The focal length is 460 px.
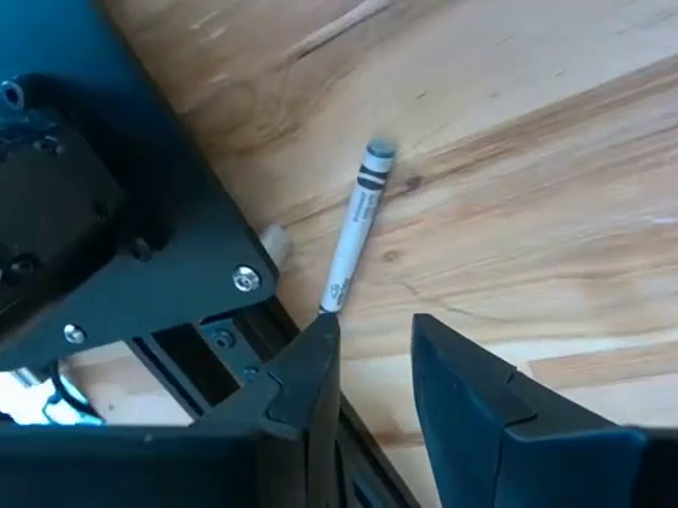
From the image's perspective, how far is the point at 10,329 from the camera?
107 millimetres

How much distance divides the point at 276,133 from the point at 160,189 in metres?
0.040

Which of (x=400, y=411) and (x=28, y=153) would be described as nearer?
(x=28, y=153)

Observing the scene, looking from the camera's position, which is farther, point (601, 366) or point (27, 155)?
point (601, 366)

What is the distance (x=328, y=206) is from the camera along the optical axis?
15.6cm

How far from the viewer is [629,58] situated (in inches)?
4.20

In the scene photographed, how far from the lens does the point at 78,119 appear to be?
0.136 m

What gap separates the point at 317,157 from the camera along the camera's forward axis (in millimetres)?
147

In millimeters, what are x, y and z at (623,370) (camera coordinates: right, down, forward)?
(97, 40, 155)

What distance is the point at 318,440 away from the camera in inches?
2.64

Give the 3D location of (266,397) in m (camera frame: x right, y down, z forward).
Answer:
(-0.010, 0.020, 0.065)

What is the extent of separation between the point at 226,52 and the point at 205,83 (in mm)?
13

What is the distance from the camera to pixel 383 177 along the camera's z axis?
0.138m

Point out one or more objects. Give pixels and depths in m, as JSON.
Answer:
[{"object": "thin grey crayon", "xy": [353, 225], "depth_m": 0.149}]

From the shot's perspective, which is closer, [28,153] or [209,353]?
[28,153]

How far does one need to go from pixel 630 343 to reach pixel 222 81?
156 mm

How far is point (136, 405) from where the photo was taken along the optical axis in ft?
0.887

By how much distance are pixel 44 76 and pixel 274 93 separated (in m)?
0.067
